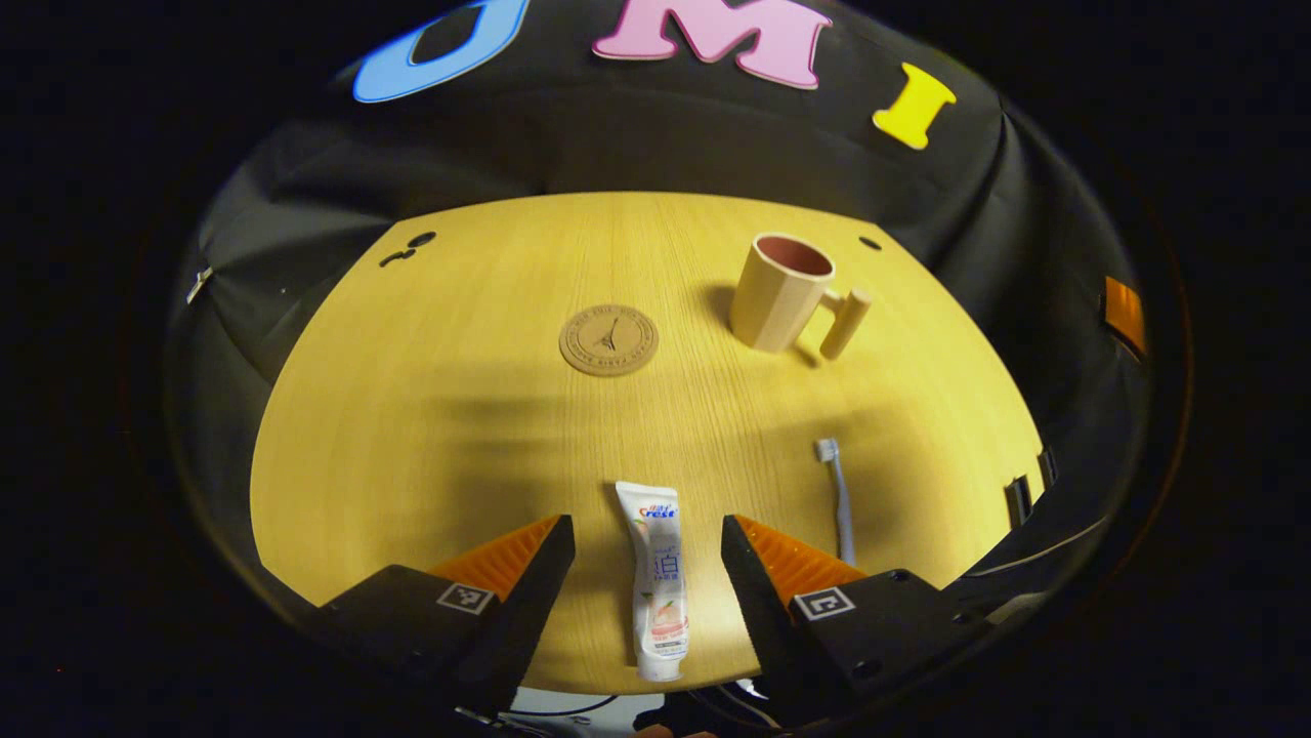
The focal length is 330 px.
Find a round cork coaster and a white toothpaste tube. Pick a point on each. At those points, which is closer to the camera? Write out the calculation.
Round cork coaster: pixel (607, 336), depth ≈ 28.7 cm
White toothpaste tube: pixel (648, 503), depth ≈ 18.8 cm
Comparison: 18.8 < 28.7
Closer to the camera: white toothpaste tube
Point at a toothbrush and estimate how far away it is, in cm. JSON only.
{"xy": [826, 447], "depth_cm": 23.0}
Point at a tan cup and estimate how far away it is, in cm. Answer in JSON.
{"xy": [775, 314], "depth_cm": 26.1}
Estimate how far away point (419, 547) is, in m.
0.156
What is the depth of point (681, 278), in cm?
36.0
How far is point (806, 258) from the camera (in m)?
0.275
